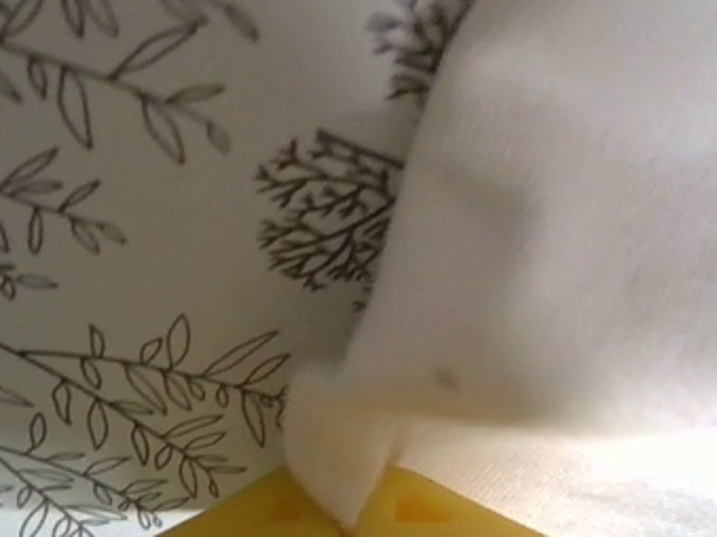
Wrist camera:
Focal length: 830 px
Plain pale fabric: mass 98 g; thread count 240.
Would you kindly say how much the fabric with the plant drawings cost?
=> The photo can't show that
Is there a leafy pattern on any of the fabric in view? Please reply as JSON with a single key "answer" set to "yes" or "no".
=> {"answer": "yes"}
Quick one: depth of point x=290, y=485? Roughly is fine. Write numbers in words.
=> eighty-seven millimetres
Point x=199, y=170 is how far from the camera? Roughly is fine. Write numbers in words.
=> sixty-six millimetres
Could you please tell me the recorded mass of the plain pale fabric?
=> The recorded mass of the plain pale fabric is 98 g.
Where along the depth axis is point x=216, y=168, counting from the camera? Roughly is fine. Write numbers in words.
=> sixty-six millimetres
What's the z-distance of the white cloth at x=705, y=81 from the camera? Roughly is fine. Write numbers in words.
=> sixty-six millimetres
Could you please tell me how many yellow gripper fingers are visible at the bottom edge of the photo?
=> Two yellow fingers
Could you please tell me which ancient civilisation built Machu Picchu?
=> The Inca
